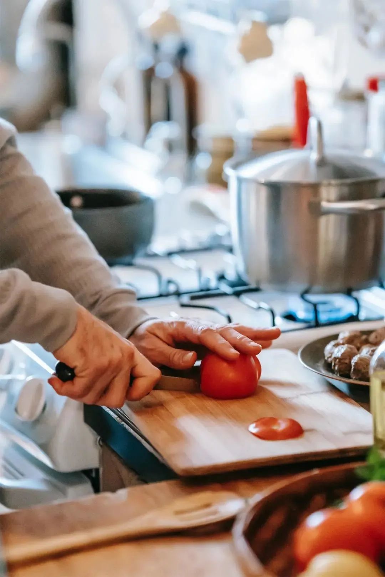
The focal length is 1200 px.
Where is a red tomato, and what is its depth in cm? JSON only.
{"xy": [333, 536], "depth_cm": 110.7}
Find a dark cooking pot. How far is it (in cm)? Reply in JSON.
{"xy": [113, 220], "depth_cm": 191.7}
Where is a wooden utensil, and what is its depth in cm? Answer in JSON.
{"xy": [138, 527], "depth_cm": 121.7}
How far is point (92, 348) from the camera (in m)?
1.446
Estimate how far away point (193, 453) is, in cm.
132.7
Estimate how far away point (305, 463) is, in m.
1.348
